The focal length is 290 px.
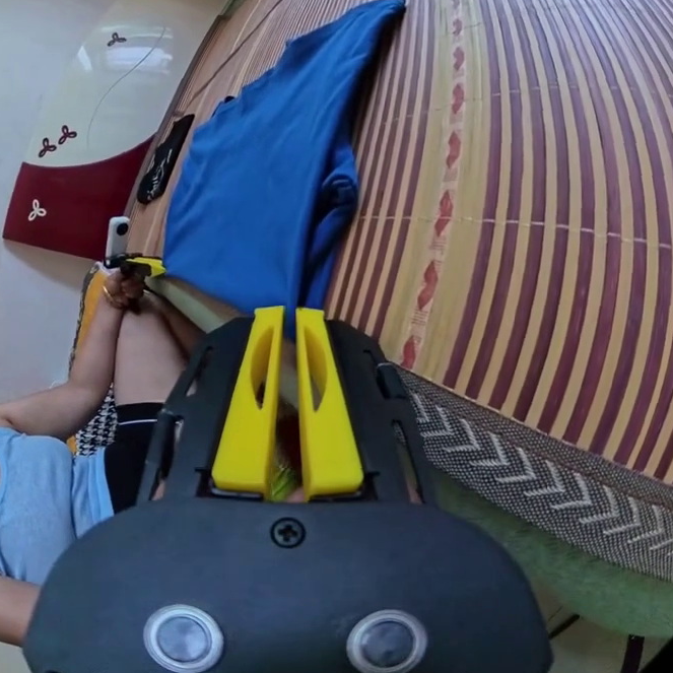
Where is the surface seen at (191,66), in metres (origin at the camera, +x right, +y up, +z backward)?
(-0.782, 1.591, -1.047)

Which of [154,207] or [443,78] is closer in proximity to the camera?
[443,78]

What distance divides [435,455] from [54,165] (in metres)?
1.872

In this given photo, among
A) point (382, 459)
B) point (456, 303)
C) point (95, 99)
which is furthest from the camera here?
point (95, 99)

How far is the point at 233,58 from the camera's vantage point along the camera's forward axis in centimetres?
61.5

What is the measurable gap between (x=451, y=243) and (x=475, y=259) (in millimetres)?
20

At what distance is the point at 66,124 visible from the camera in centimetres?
76.5

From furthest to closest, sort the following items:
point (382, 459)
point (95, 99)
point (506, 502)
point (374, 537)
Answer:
point (95, 99), point (506, 502), point (382, 459), point (374, 537)

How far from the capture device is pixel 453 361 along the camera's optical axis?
15.8 cm

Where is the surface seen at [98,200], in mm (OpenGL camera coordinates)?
(-1216, 702, -1030)

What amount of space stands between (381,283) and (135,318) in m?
0.845

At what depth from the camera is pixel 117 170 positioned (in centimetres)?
103.4

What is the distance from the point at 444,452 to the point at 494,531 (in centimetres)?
6.6

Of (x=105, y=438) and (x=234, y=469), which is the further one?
(x=105, y=438)

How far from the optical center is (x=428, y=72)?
0.175m

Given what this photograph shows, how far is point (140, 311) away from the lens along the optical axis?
2.486 ft

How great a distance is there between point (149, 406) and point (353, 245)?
0.767m

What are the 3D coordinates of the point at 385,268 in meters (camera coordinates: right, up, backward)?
(0.036, 0.048, -0.201)

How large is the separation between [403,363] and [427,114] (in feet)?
0.622

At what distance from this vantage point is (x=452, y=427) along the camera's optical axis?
152 millimetres

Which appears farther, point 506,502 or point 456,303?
point 456,303

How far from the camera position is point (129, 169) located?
1.074 metres

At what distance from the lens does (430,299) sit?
17.3 cm
